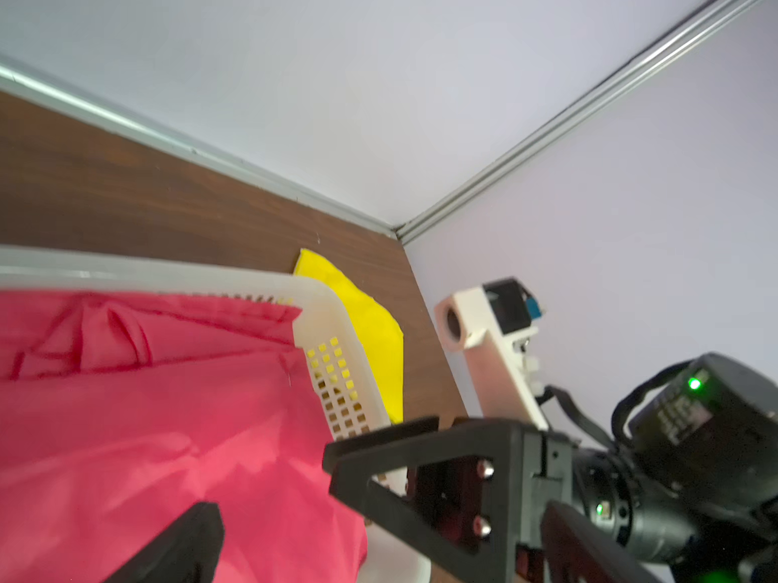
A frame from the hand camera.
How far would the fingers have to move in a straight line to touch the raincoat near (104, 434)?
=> The raincoat near (104, 434) is 143 mm away.
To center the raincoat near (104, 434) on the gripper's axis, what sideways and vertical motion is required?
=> Go 128 mm to the left and 32 mm down.
